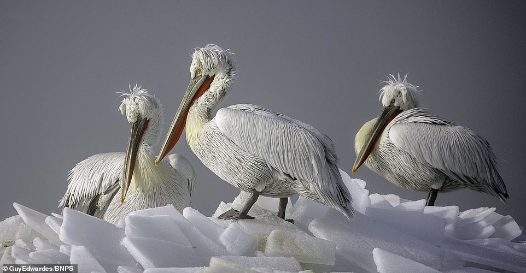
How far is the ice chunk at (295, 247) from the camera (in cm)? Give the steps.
Opposite edges: (265, 242), (335, 254)
Actual size ≈ 28.1 cm
Size in the image = sqrt((335 - 265)^2 + (254 - 242)^2) = 71 px
Focal length ≈ 4810 px
Distance = focal length * actual size / size in the image = 4810 * 28.1 / 71 = 1903.7 cm
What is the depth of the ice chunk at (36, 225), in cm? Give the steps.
Opposite edges: (13, 205), (62, 242)
Actual size ≈ 24.3 cm
Size in the image = sqrt((62 - 13)^2 + (242 - 205)^2) = 61 px
Distance = focal length * actual size / size in the image = 4810 * 24.3 / 61 = 1916.1 cm
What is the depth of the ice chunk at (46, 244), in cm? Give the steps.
Opposite edges: (35, 247), (58, 246)
Actual size ≈ 9.1 cm
Size in the image = sqrt((58 - 35)^2 + (247 - 246)^2) = 23 px
Distance = focal length * actual size / size in the image = 4810 * 9.1 / 23 = 1903.1 cm
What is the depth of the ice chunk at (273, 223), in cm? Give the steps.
Opposite edges: (235, 222), (307, 234)
Actual size ≈ 29.1 cm
Size in the image = sqrt((307 - 235)^2 + (234 - 222)^2) = 73 px
Distance = focal length * actual size / size in the image = 4810 * 29.1 / 73 = 1917.4 cm
